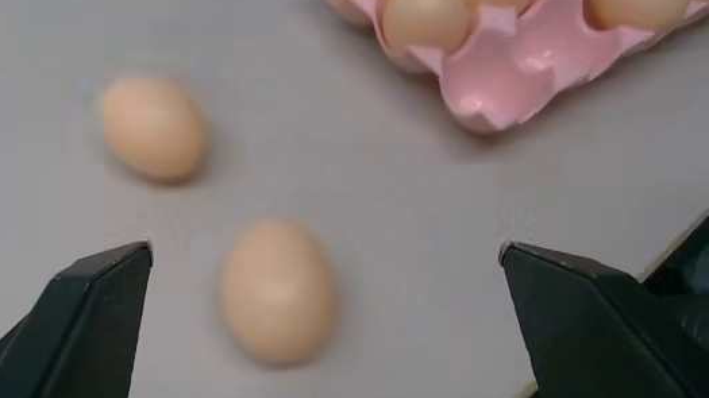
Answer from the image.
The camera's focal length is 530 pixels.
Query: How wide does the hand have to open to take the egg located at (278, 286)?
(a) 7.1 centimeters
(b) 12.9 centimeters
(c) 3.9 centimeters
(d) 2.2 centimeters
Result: c
